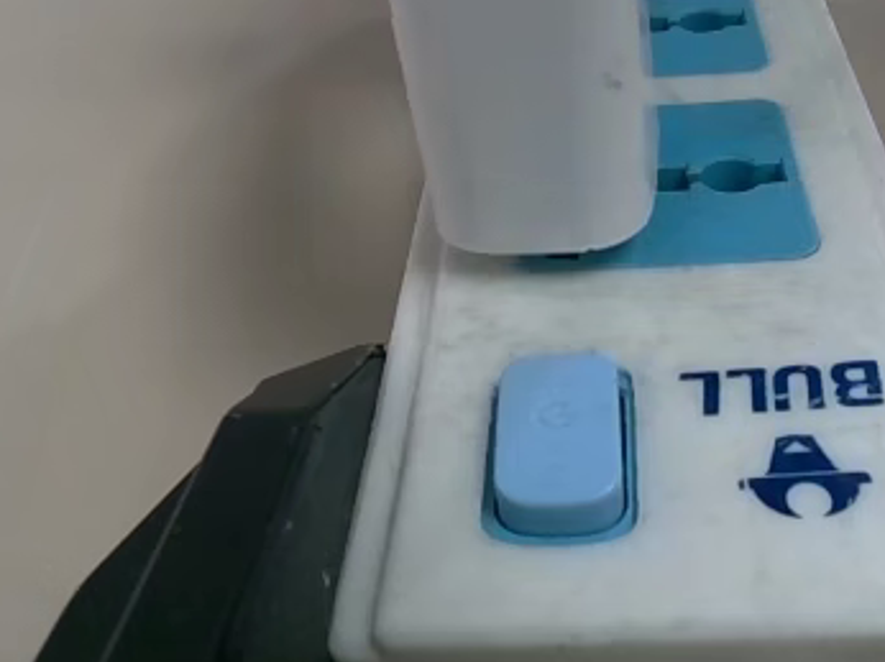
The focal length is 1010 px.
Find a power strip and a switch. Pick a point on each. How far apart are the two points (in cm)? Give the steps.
Power strip: pixel (830, 591), depth ~ 7.6 cm
Switch: pixel (561, 412), depth ~ 8.6 cm
Offset in the image plane ~ 2.4 cm
Depth offset = 8.6 - 7.6 = 1.0 cm
Straight-line distance = sqrt(offset in the image plane**2 + depth offset**2) = sqrt(2.4**2 + 1.0**2) = 2.6 cm
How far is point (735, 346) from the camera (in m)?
0.095
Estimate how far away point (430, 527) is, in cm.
8.2
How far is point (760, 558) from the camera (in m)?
0.079
